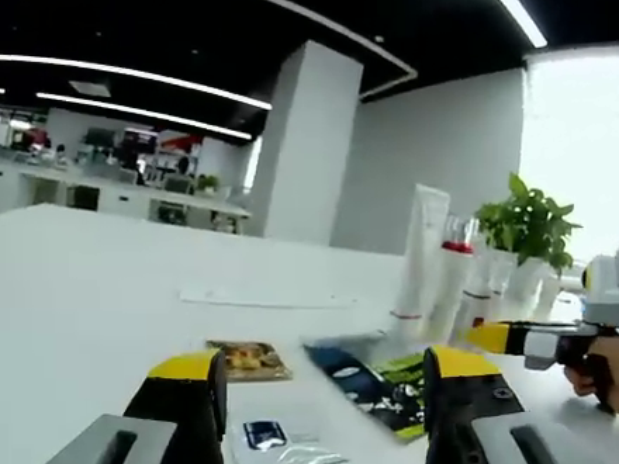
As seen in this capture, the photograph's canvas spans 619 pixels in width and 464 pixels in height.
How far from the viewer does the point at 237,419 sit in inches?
6.04

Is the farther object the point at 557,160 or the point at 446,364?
the point at 557,160

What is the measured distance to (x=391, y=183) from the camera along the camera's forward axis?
10.328 ft

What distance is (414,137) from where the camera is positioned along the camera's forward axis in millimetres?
2942

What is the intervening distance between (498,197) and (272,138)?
2.214 metres

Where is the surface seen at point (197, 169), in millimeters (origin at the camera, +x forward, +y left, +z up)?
(4473, 1798, 983)

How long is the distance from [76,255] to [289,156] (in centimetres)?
253.0

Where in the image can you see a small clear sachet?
(276, 445)

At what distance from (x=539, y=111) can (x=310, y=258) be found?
2412 millimetres

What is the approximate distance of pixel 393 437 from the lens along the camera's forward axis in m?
0.153

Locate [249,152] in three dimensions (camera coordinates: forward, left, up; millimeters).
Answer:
(4503, 944, 1237)

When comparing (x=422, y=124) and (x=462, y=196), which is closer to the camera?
(x=462, y=196)

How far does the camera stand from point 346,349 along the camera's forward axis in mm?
282

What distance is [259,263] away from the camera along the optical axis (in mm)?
599

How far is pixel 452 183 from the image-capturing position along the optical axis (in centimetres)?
252.1

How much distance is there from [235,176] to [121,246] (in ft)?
14.452

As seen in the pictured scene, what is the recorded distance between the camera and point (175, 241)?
2.046 feet

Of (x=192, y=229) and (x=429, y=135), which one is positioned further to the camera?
(x=429, y=135)
